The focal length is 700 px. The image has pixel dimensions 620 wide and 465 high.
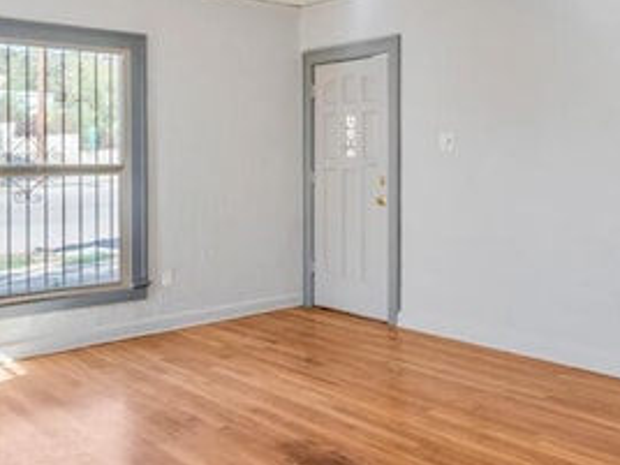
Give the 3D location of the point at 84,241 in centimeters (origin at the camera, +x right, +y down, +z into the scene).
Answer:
(-163, 6, 559)

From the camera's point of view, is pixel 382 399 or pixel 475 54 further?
pixel 475 54

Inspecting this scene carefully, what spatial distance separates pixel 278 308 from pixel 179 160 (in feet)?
5.16

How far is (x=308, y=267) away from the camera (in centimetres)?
647

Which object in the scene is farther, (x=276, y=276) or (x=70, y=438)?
(x=276, y=276)

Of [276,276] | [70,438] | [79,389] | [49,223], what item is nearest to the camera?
[70,438]

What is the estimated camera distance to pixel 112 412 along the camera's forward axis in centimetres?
399

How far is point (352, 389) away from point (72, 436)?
1454 mm

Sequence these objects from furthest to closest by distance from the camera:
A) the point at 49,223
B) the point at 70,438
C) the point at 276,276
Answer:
1. the point at 276,276
2. the point at 49,223
3. the point at 70,438

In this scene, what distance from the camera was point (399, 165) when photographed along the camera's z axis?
5479 millimetres

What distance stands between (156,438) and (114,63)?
3.11 m

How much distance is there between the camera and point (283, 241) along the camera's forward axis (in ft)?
21.0

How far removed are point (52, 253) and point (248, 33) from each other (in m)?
2.36

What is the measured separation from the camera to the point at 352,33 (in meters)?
5.83

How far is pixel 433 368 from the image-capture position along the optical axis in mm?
4420

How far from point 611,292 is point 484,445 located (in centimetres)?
146

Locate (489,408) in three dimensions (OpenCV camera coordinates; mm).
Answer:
(968, 938, 3682)

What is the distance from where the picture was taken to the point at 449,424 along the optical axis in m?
3.50

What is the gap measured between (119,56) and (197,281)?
1.85m

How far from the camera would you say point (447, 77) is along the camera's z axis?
5030 millimetres

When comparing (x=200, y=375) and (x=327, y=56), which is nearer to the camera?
(x=200, y=375)

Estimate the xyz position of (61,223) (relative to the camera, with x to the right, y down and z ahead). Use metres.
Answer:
(-1.76, -0.08, 5.47)

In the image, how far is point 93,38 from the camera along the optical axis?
536 centimetres
